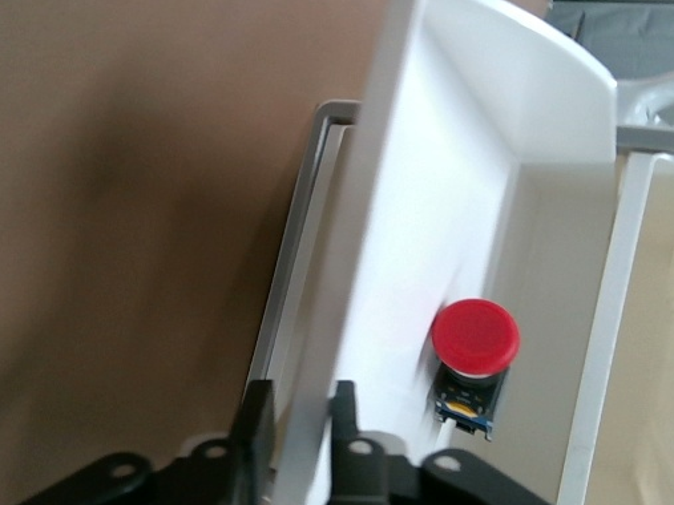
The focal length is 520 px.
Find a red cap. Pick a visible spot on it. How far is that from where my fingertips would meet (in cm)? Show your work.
Where the fingertips would meet: at (301, 410), depth ~ 16.4 cm
Red cap: at (476, 332), depth ~ 23.3 cm
Ahead = object depth - fingertip depth = 23.3 - 16.4 = 6.9 cm
Right of the fingertips ~ 7.5 cm
Down from the fingertips ~ -0.9 cm
Straight-line distance = sqrt(ahead**2 + right**2 + down**2) = sqrt(6.9**2 + 7.5**2 + (-0.9)**2) = 10.2 cm
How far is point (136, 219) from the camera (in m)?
0.258
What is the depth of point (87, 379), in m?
0.249
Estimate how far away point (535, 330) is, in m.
0.306
